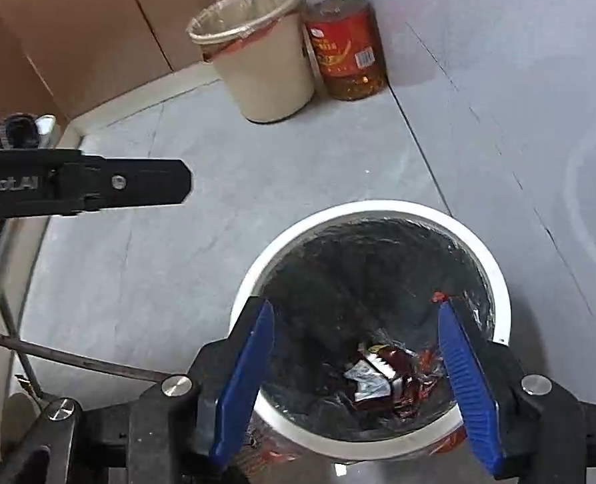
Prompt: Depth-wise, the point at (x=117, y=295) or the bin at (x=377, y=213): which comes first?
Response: The bin at (x=377, y=213)

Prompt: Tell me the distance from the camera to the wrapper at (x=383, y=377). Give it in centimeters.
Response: 45.9 centimeters

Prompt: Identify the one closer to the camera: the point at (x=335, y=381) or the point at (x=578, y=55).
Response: The point at (x=578, y=55)

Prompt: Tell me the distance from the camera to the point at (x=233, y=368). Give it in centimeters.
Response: 9.0 centimeters

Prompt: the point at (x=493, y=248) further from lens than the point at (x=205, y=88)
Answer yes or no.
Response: No

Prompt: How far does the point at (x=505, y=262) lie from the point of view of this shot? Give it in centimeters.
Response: 44.5 centimeters

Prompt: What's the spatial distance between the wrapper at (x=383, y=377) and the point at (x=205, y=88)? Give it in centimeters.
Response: 106.8 centimeters

